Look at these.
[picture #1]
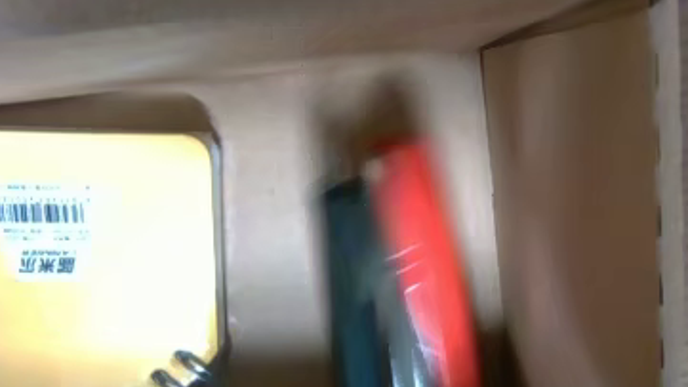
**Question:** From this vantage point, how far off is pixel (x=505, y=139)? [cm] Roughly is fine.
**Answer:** 16 cm

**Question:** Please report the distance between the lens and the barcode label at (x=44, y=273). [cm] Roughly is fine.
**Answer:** 16 cm

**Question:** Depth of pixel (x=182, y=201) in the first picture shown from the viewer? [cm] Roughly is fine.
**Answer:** 16 cm

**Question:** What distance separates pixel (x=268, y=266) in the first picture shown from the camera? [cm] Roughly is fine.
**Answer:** 18 cm

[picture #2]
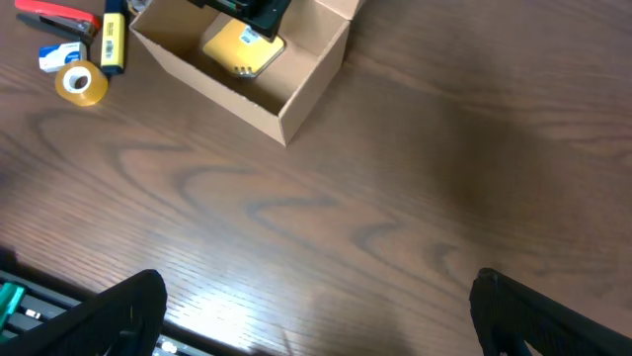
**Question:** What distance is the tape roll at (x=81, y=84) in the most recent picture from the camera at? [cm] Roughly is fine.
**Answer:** 42 cm

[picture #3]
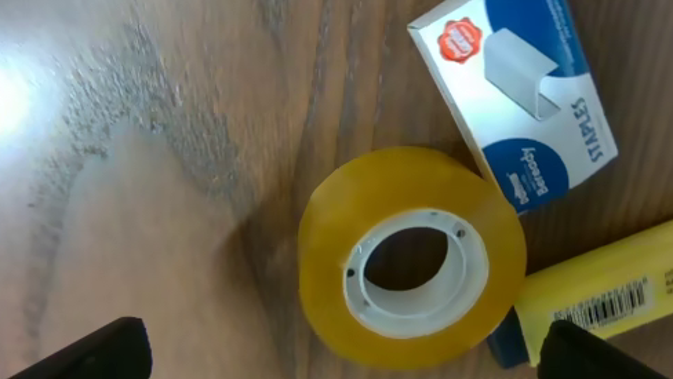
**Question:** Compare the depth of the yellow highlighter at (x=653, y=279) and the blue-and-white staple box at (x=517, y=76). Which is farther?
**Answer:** The yellow highlighter

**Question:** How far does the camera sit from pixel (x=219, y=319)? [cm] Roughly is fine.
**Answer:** 13 cm

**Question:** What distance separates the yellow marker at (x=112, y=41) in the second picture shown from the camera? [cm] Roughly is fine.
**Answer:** 42 cm

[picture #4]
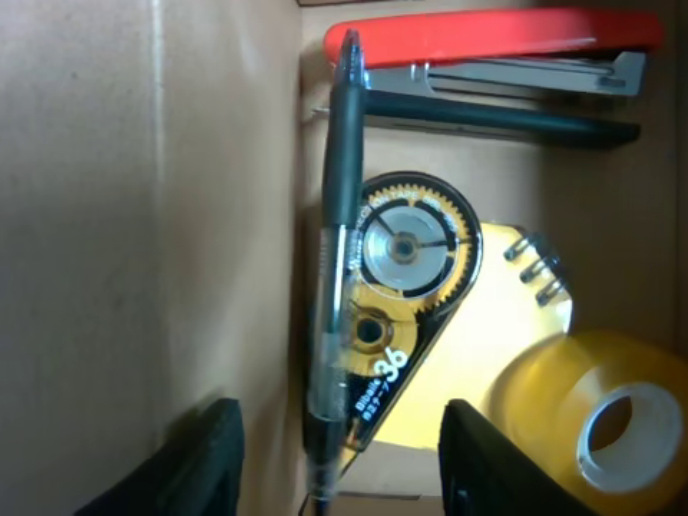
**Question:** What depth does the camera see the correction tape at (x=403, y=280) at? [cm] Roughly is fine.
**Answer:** 14 cm

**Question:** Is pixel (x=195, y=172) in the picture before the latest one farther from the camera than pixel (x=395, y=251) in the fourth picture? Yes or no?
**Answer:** No

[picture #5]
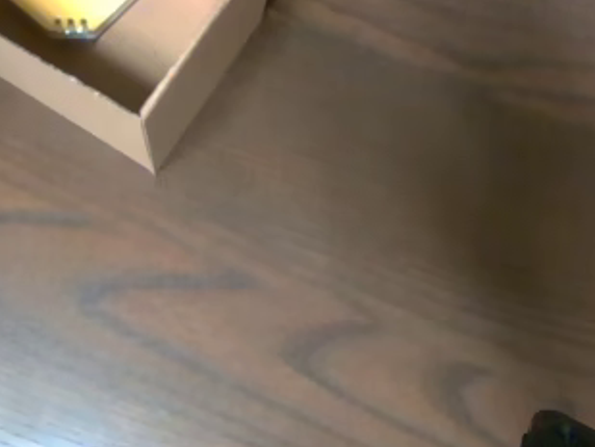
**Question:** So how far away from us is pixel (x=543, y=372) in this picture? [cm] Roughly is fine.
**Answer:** 42 cm

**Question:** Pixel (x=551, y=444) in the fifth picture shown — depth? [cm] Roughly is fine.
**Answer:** 9 cm

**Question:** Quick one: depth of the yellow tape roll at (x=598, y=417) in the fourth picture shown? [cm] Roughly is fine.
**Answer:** 14 cm

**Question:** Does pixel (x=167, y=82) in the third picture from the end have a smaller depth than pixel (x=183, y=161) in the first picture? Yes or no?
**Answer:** Yes

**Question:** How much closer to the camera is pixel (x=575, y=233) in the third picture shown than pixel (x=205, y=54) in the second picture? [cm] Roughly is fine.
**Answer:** 30 cm

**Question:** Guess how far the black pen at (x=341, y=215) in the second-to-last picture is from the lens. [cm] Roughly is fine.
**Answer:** 12 cm

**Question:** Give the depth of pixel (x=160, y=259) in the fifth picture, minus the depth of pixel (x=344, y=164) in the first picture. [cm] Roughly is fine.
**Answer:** 22 cm

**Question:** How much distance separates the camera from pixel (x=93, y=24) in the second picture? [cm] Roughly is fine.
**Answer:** 43 cm

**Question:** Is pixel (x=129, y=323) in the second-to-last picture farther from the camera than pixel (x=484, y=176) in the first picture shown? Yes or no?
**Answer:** No

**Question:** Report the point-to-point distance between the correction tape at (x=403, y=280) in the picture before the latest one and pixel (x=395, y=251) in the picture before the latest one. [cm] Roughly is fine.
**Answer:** 1 cm

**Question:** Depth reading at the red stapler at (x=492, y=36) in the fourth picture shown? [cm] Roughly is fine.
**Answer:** 13 cm

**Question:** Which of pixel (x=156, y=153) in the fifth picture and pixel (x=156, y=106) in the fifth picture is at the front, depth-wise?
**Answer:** Pixel (x=156, y=106) in the fifth picture

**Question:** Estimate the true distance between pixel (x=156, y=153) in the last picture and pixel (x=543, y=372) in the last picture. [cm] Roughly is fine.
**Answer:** 28 cm

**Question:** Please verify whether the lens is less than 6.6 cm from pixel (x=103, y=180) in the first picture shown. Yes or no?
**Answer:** No

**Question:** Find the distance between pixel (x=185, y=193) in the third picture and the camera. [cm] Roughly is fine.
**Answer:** 11 cm

